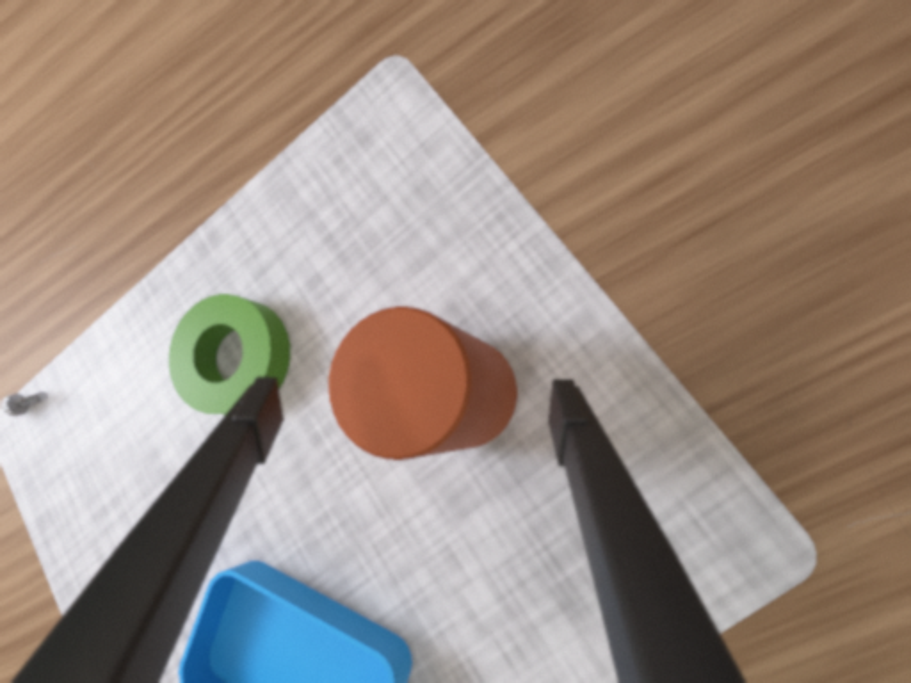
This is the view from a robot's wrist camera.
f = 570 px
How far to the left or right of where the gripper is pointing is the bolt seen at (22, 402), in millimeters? 256 millimeters left
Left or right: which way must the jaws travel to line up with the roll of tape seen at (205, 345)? left
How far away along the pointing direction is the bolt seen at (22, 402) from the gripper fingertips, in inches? about 6.3 inches
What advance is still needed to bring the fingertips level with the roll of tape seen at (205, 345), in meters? about 0.146 meters
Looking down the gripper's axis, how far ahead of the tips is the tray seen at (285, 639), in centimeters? about 4.9 centimeters
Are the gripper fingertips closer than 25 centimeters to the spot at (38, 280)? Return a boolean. false
